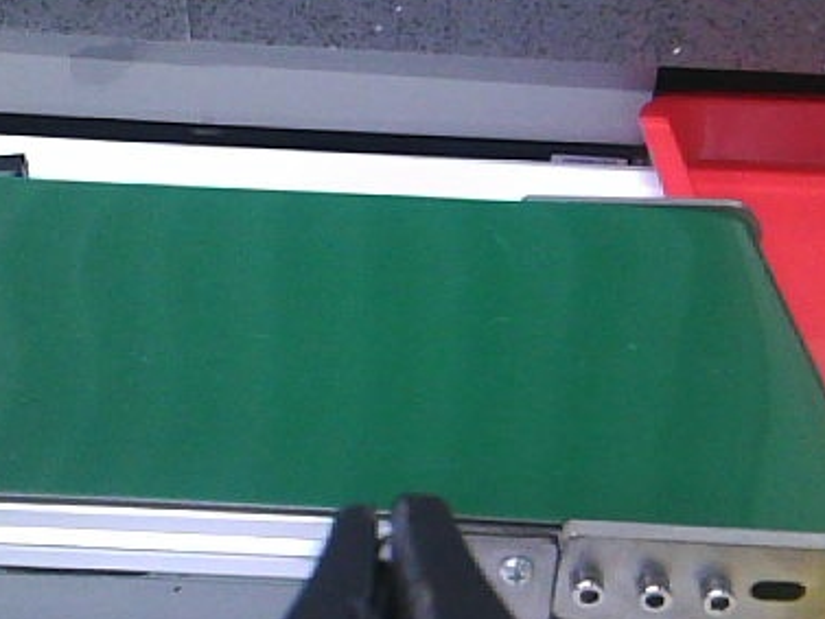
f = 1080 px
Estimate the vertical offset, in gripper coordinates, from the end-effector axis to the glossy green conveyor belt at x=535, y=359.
1.9 inches down
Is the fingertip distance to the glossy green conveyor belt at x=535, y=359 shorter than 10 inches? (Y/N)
Y
